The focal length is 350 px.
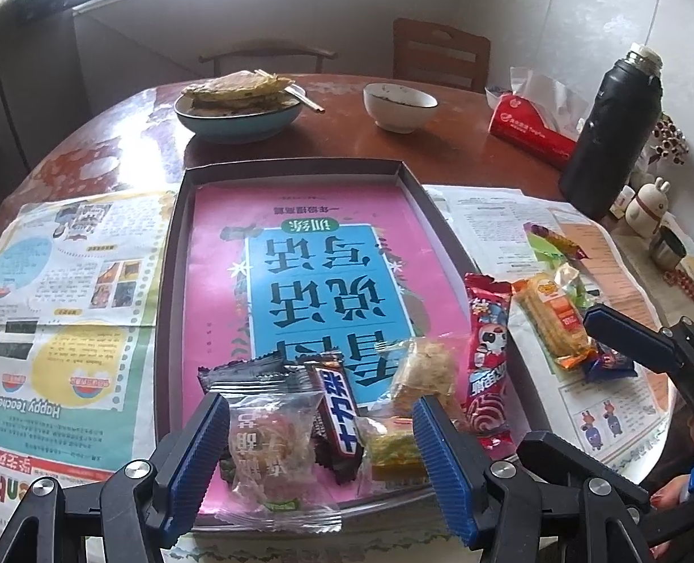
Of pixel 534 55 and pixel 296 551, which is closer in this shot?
pixel 296 551

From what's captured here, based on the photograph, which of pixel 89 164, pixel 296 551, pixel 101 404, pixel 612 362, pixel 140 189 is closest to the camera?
pixel 296 551

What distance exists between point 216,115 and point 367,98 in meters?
0.218

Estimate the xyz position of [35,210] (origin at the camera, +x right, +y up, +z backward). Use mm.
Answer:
(-381, 100, -298)

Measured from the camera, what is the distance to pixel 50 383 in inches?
7.05

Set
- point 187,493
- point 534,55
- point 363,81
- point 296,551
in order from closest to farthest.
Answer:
point 187,493
point 296,551
point 363,81
point 534,55

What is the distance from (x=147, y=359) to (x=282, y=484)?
0.467ft

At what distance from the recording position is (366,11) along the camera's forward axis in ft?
3.426

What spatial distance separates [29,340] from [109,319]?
8.4 centimetres

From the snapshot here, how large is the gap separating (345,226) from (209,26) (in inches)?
45.93

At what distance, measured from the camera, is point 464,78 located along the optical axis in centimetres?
116.2

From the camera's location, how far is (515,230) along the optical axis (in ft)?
1.224

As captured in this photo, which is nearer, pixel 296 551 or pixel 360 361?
pixel 296 551

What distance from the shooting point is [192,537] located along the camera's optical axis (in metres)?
0.143

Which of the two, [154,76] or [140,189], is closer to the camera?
[140,189]

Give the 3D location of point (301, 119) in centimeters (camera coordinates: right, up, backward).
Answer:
(-6.6, 25.2, -49.6)

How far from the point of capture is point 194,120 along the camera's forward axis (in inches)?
14.44

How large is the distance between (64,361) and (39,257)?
0.146 meters

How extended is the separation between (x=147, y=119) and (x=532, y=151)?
677mm

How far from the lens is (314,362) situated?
0.667ft

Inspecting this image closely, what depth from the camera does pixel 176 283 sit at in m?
0.233

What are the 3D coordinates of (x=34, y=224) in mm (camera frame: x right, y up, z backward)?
(-357, 76, -280)

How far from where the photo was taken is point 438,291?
277 mm
